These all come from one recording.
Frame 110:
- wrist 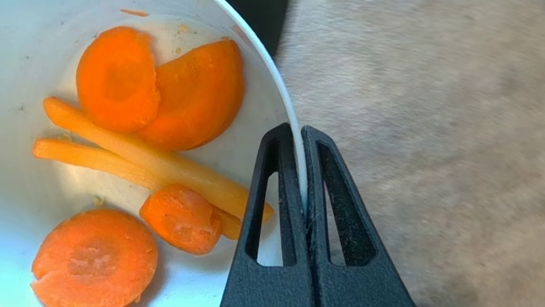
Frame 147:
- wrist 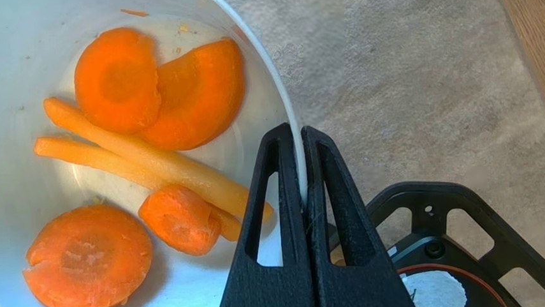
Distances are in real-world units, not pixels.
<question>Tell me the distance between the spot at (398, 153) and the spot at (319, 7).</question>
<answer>29.6 cm</answer>
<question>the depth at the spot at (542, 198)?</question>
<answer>74.9 cm</answer>
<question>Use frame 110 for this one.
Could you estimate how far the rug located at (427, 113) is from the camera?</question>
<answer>76.2 cm</answer>
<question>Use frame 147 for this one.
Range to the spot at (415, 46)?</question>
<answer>71.2 cm</answer>
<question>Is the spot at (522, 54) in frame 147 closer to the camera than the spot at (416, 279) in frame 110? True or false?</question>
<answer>true</answer>
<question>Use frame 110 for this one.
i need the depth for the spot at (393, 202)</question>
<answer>79.4 cm</answer>
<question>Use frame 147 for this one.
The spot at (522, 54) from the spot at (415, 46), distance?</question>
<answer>18.2 cm</answer>
